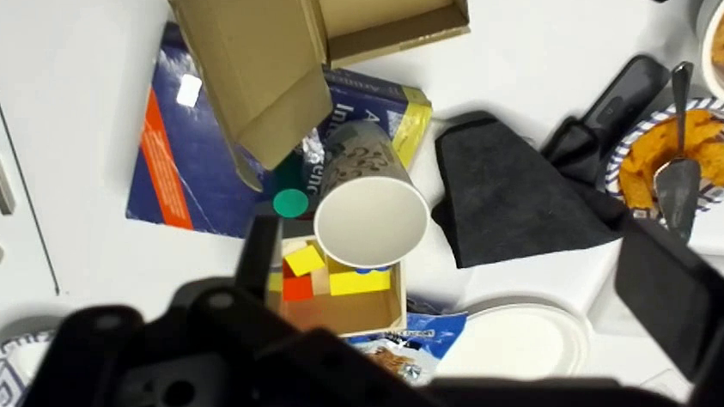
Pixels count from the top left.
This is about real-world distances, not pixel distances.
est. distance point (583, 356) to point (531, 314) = 0.11 m
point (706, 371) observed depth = 0.09 m
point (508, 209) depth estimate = 0.62 m
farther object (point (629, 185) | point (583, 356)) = point (583, 356)
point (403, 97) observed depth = 0.55 m
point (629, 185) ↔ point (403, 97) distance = 0.27 m
